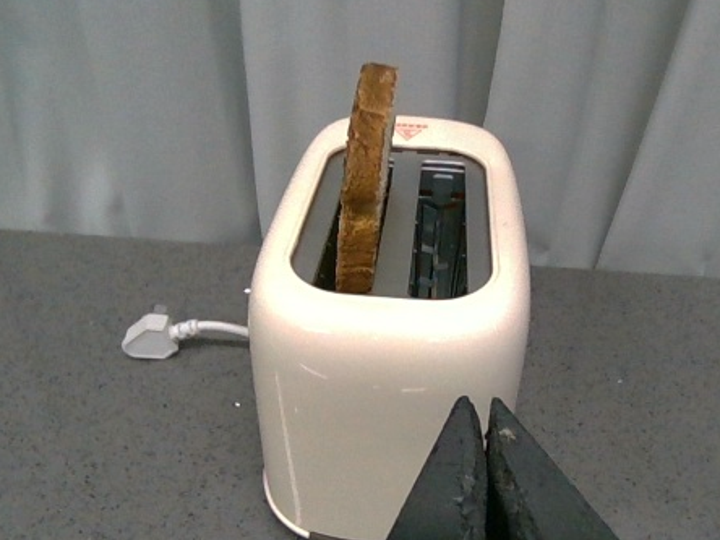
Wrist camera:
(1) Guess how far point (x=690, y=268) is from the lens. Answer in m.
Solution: 0.564m
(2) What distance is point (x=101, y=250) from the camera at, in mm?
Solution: 612mm
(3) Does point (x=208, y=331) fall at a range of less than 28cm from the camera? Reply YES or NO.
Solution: NO
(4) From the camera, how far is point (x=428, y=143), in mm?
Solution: 390mm
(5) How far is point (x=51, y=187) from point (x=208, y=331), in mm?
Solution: 236mm
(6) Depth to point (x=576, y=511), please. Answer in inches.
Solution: 2.8in
